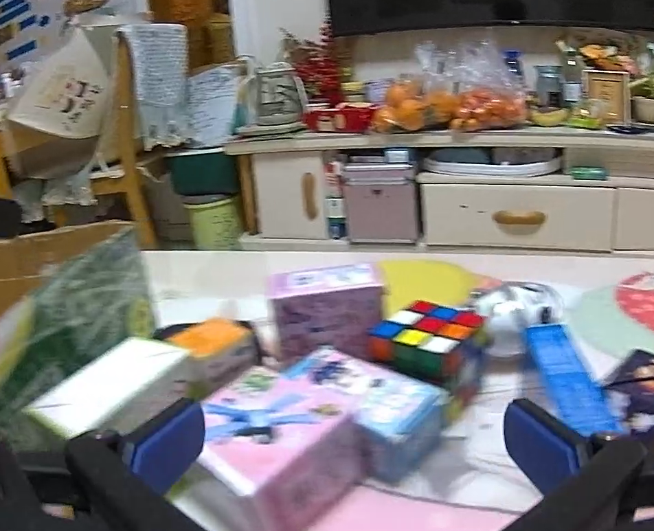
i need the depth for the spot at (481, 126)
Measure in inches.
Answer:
48.4 in
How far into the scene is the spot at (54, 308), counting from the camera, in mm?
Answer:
265 mm
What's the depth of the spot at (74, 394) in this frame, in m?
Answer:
0.220 m
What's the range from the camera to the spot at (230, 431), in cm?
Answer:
21.9 cm
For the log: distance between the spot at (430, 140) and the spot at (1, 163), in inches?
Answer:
52.2 in
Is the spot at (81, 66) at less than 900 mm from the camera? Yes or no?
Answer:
no
